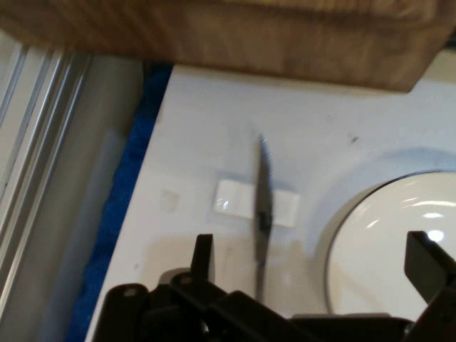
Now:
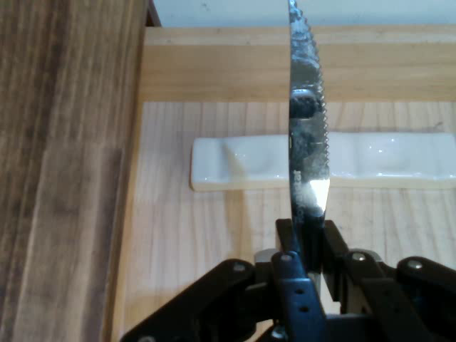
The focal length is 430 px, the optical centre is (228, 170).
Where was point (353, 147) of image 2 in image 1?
out of view
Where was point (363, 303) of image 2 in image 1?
on the gripper
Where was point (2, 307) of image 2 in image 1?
out of view
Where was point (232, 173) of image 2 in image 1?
out of view
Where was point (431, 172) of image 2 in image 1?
out of view
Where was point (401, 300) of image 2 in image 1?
on the gripper
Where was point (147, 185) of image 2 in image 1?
out of view
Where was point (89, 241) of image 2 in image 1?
out of view
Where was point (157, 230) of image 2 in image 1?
out of view
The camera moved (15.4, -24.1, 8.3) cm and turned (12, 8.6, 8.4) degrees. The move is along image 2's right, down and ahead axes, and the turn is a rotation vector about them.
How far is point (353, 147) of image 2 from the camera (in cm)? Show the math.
Same point in image 1: out of view, so can't triangulate
Estimated depth ≈ 35.6 cm
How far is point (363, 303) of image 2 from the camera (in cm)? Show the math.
Same point in image 1: it moves with the camera, so can't triangulate
Estimated depth ≈ 11.1 cm
